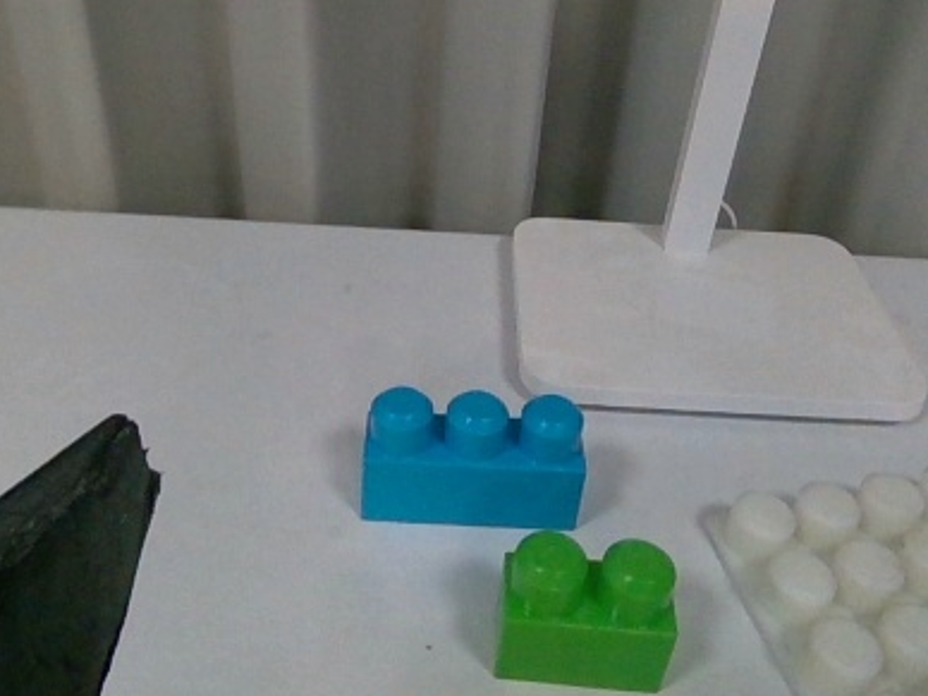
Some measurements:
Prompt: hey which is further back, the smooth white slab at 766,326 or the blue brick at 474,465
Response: The smooth white slab

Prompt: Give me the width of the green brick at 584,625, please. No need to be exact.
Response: 6 cm

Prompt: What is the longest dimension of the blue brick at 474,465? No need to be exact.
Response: 9 cm

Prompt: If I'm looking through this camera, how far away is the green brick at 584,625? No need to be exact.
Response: 35 cm

